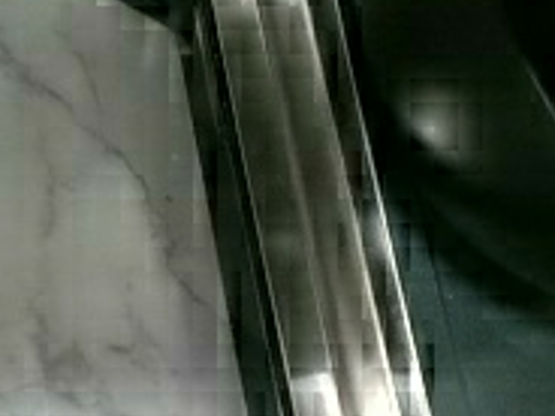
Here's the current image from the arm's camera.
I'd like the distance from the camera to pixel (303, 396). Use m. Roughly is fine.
0.21
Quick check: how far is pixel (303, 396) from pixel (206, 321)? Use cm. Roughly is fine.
4
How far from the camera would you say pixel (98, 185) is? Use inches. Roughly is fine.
9
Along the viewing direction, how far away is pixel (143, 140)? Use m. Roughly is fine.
0.24
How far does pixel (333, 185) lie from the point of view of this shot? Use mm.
212
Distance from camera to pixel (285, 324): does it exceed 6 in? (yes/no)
yes
